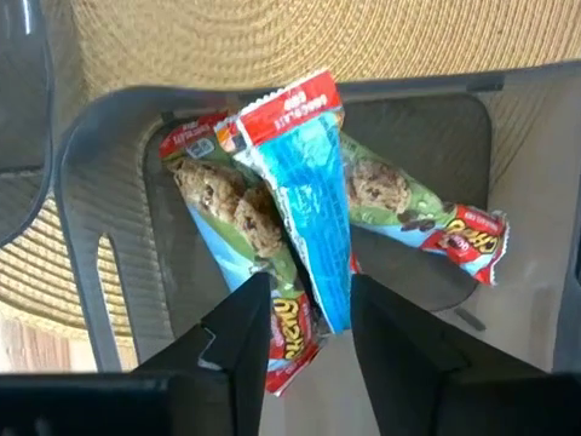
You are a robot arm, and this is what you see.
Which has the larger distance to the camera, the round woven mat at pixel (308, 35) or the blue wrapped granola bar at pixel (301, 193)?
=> The round woven mat
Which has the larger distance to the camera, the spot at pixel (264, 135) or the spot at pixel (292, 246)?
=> The spot at pixel (292, 246)
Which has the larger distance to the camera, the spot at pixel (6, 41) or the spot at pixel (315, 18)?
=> The spot at pixel (315, 18)
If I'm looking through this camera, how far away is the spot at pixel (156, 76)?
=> 162mm
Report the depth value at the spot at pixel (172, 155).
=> 155mm
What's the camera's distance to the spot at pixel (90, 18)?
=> 150mm
